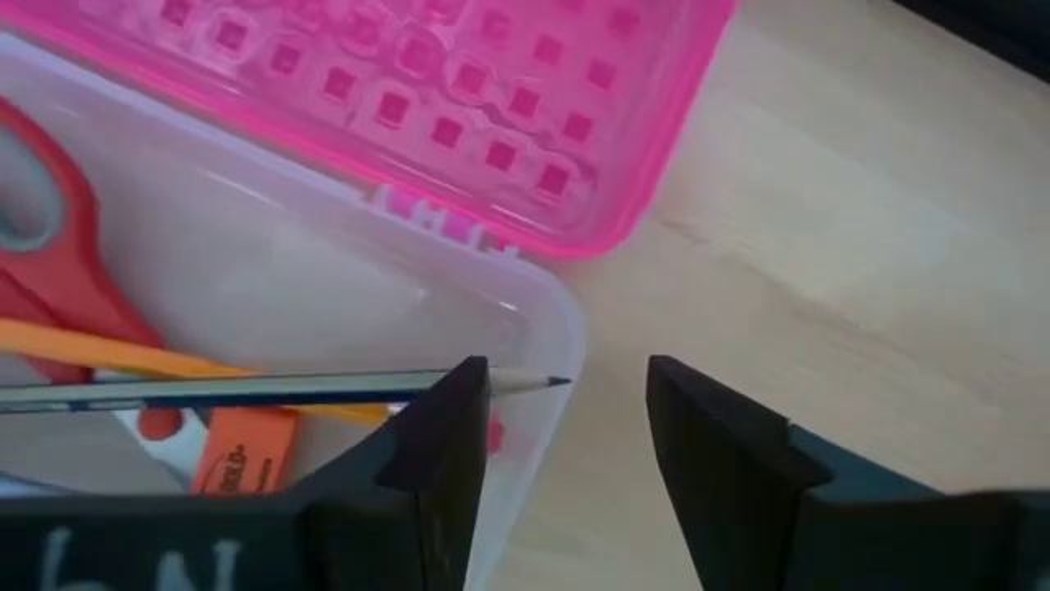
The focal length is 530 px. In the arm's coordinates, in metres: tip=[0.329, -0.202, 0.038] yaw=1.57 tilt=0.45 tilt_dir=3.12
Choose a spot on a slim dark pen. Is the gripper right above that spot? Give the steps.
Slim dark pen: at (248, 391)
Going straight down, the gripper lands at: (556, 373)
Error right in the picture ≈ -0.078 m
Error up in the picture ≈ -0.004 m
Picture right, in the arm's axes = (cos(yaw), sin(yaw)) = (cos(1.57), sin(1.57)) = (0.001, 1.000)
Picture up, in the arm's axes = (-sin(yaw), cos(yaw)) = (-1.000, 0.001)
Move = error right × picture right + error up × picture up = -0.078 × (0.001, 1.000) + (-0.004) × (-1.000, 0.001) = (0.004, -0.078) m
New position = tip + move = (0.329, -0.202) + (0.004, -0.078) = (0.333, -0.280) m
Distance to move = √(0.004² + (-0.078)²) = 0.078 m
Lined up (within 0.02 m)? 0.078 ≥ 0.02, so no
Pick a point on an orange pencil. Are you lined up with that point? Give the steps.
Orange pencil: at (99, 348)
Going straight down, the gripper lands at: (556, 373)
Error right in the picture ≈ -0.113 m
Error up in the picture ≈ 0.007 m
Picture right, in the arm's axes = (cos(yaw), sin(yaw)) = (cos(1.57), sin(1.57)) = (0.001, 1.000)
Picture up, in the arm's axes = (-sin(yaw), cos(yaw)) = (-1.000, 0.001)
Move = error right × picture right + error up × picture up = -0.113 × (0.001, 1.000) + 0.007 × (-1.000, 0.001) = (-0.007, -0.113) m
New position = tip + move = (0.329, -0.202) + (-0.007, -0.113) = (0.322, -0.315) m
Distance to move = √((-0.007)² + (-0.113)²) = 0.113 m
Lined up (within 0.02 m)? 0.113 ≥ 0.02, so no
